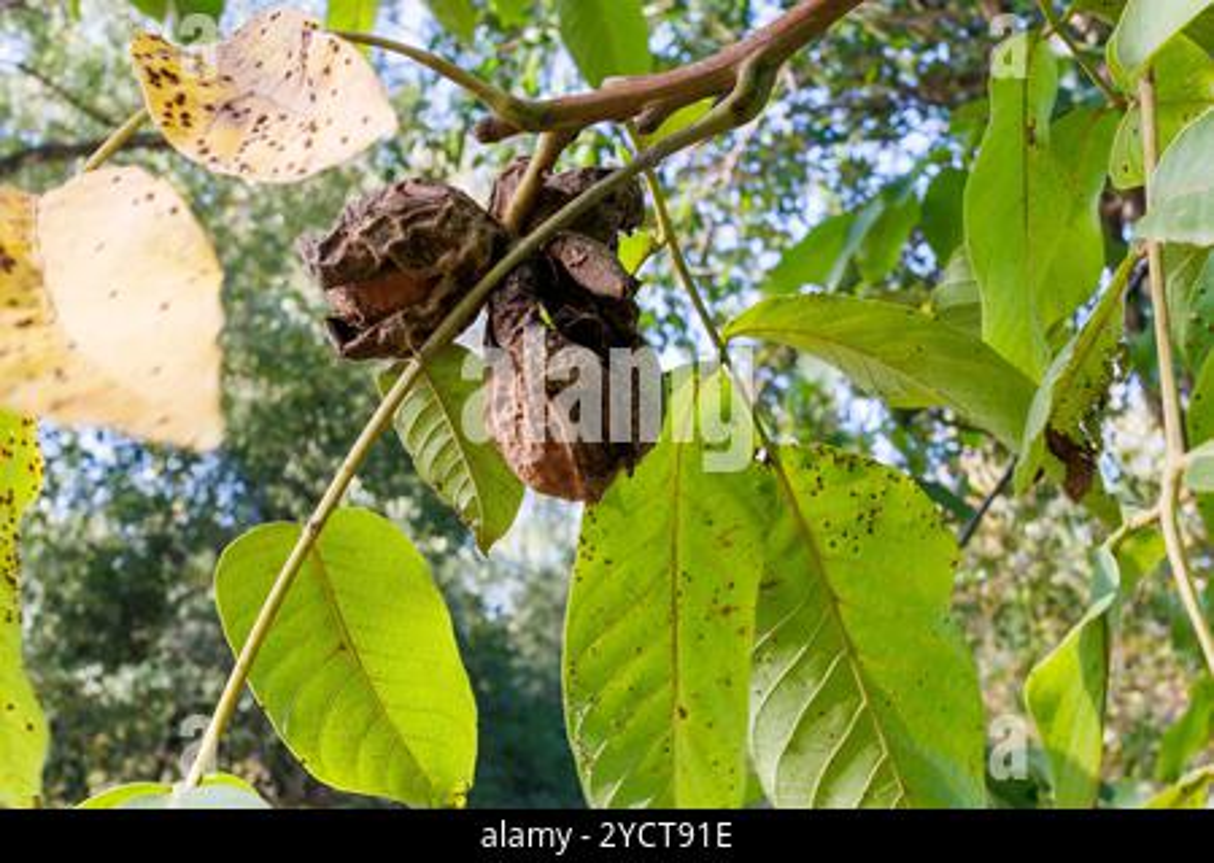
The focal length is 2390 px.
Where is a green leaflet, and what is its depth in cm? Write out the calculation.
Position in the image: (667, 621)
Opposite edges: (646, 805), (700, 384)
Size in pixels = √((700 − 646)² + (805 − 384)²) = 424 px
Real size ≈ 9.3 cm
Depth = focal length × real size / size in pixels = 2390 × 9.3 / 424 = 52.4 cm
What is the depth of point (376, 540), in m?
0.523
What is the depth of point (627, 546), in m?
0.523
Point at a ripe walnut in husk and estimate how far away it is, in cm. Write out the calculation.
Position in the image: (570, 351)
Opposite edges: (570, 173), (570, 497)
Size in pixels = 497 − 173 = 324 px
Real size ≈ 6.3 cm
Depth = focal length × real size / size in pixels = 2390 × 6.3 / 324 = 46.5 cm
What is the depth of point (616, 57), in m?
0.672
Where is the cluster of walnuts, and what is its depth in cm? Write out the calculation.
Position in the image: (524, 314)
Opposite edges: (352, 203), (646, 446)
Size in pixels = √((646 − 352)² + (446 − 203)²) = 381 px
Real size ≈ 7.5 cm
Depth = focal length × real size / size in pixels = 2390 × 7.5 / 381 = 47.0 cm
